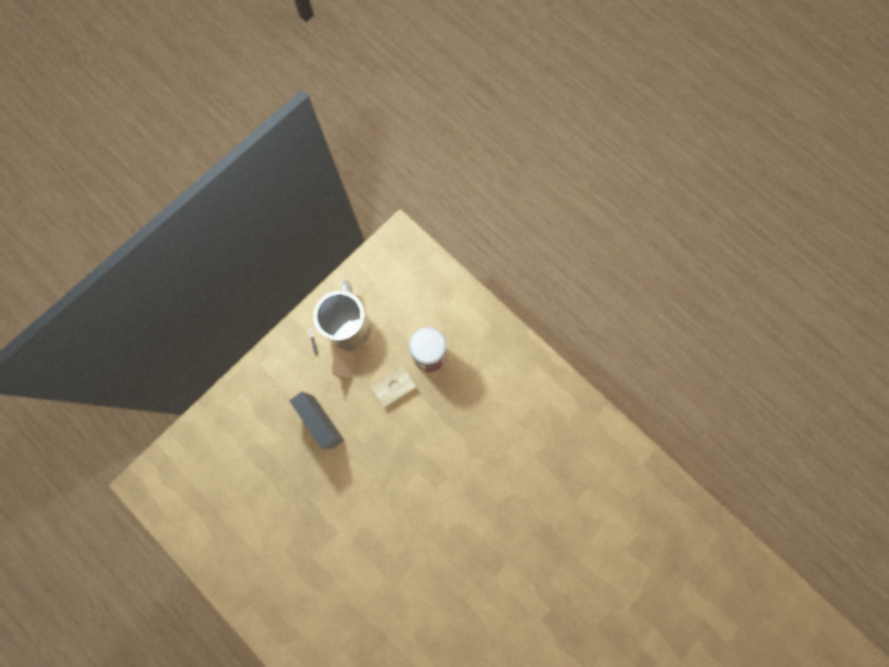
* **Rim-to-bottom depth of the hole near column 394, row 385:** 0.010 m
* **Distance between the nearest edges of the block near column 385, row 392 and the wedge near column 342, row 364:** 0.042 m
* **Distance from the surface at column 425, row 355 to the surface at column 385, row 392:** 0.141 m
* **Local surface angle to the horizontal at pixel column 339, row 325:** 0 deg
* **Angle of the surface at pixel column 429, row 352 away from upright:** 89 deg
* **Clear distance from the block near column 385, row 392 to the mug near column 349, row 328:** 0.084 m
